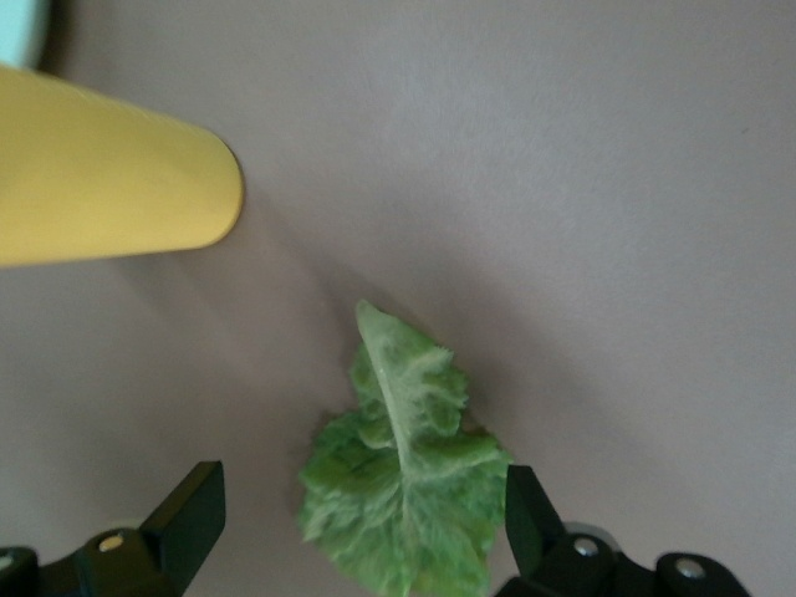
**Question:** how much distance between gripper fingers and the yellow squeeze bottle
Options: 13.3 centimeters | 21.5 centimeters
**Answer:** 13.3 centimeters

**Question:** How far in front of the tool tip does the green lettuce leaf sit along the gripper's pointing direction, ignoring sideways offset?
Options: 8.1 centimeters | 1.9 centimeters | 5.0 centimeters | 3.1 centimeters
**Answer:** 8.1 centimeters

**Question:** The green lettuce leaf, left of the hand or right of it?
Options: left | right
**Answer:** right

